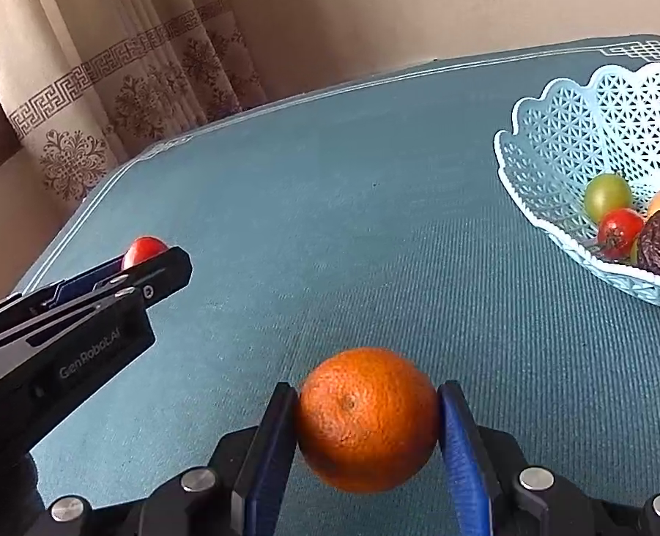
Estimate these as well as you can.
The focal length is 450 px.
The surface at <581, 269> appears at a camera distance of 21.0 cm.
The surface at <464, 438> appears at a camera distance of 8.9 cm.
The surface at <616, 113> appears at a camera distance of 24.4 cm.
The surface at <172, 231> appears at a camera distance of 39.5 cm.
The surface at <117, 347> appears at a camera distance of 12.1 cm.
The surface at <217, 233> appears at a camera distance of 36.4 cm.
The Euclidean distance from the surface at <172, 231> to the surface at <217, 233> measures 6.1 cm.
